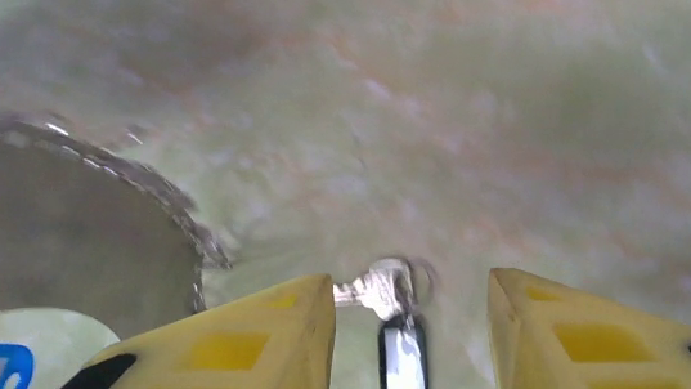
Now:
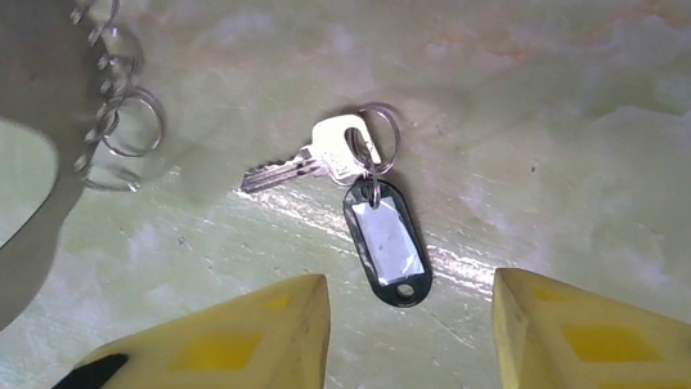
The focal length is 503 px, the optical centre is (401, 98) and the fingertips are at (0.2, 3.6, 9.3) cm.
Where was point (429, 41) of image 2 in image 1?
[467, 227]
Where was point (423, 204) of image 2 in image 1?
[437, 349]
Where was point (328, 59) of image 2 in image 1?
[396, 223]
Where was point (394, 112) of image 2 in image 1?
[432, 271]
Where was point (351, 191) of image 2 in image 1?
[387, 323]
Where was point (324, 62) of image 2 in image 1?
[392, 224]
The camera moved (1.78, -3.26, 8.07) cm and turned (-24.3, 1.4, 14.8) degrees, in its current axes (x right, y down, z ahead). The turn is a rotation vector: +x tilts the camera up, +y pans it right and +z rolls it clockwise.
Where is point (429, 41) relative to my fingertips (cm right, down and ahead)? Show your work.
In image 1: (467, 227)
Lens distortion: small
Corrected for the turn = (467, 227) rotated by (24.3, -1.4, -14.8) degrees = (457, -7)
Disparity in y = -7 − 41 = -48 px
Pixels from centre = -7 − 98 = -105 px
Depth = (focal length × move down − pixels from centre × move ahead) ÷ disparity = (503 × (-3.26) − (-105) × 8.07) ÷ (-48) = (-1639.78 − (-847.35)) ÷ (-48) = -792.43 ÷ (-48) = 16.5 cm
Right of the camera = (x − centre x) × depth ÷ focal length = (429 − 401) × 16.5 ÷ 503 = 0.9 cm
Down from the camera = (y − centre y) × depth ÷ focal length = (41 − 98) × 16.5 ÷ 503 = -1.9 cm
From the fingertips = (right, down, depth) − fingertips = (0.9, -1.9, 16.5) − (0.2, 3.6, 9.3) = (0.7, -5.5, 7.2) cm
Is that point where the fingertips would close? no
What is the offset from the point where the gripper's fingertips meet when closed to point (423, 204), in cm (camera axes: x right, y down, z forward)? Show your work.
In image 1: (437, 349)
Lens distortion: small
Corrected for the turn = (437, 349) rotated by (24.3, -1.4, -14.8) degrees = (452, 106)
Disparity in y = 106 − 204 = -98 px
Pixels from centre = 106 − 98 = 8 px
Depth = (focal length × move down − pixels from centre × move ahead) ÷ disparity = (503 × (-3.26) − 8 × 8.07) ÷ (-98) = (-1639.78 − 64.56) ÷ (-98) = -1704.34 ÷ (-98) = 17.4 cm
Right of the camera = (x − centre x) × depth ÷ focal length = (423 − 401) × 17.4 ÷ 503 = 0.8 cm
Down from the camera = (y − centre y) × depth ÷ focal length = (204 − 98) × 17.4 ÷ 503 = 3.7 cm
From the fingertips = (right, down, depth) − fingertips = (0.8, 3.7, 17.4) − (0.2, 3.6, 9.3) = (0.6, 0.1, 8.1) cm
Is that point where the fingertips would close? no
